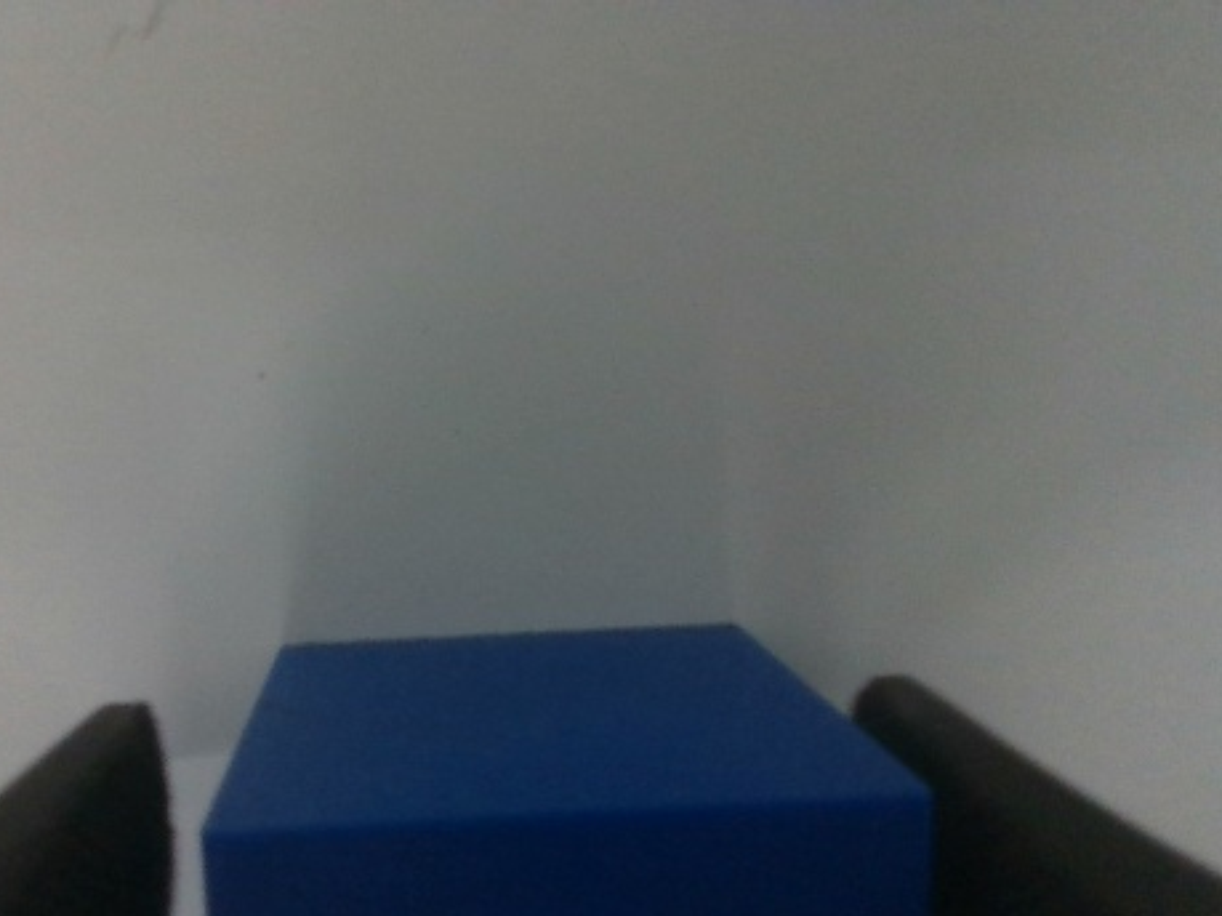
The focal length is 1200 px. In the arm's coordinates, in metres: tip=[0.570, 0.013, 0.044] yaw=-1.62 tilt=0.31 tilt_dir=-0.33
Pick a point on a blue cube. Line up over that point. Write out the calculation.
Blue cube: at (573, 794)
Where the gripper would land: (515, 794)
Gap right in the picture: about 0.002 m
Gap up in the picture: about 0.007 m
Picture right, in the arm's axes = (cos(yaw), sin(yaw)) = (cos(-1.62), sin(-1.62)) = (-0.049, -0.999)
Picture up, in the arm's axes = (-sin(yaw), cos(yaw)) = (0.999, -0.049)
Move = gap right * picture right + gap up * picture up = 0.002 * (-0.049, -0.999) + 0.007 * (0.999, -0.049) = (0.007, -0.002) m
New position = tip + move = (0.570, 0.013) + (0.007, -0.002) = (0.577, 0.011) m
Distance to move = sqrt(0.007^2 + (-0.002)^2) = 0.007 m
Lined up before moving (within 0.02 m)? 0.007 < 0.02, so yes
